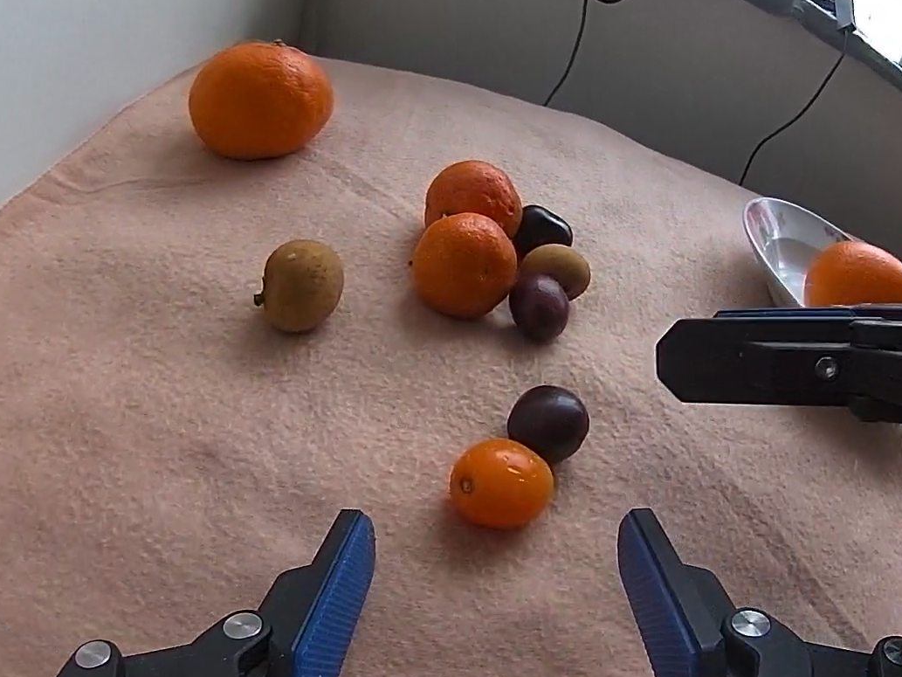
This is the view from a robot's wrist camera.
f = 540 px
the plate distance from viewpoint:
30.2 centimetres
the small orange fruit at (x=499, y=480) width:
2.5 centimetres
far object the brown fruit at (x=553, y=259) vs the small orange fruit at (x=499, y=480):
The brown fruit
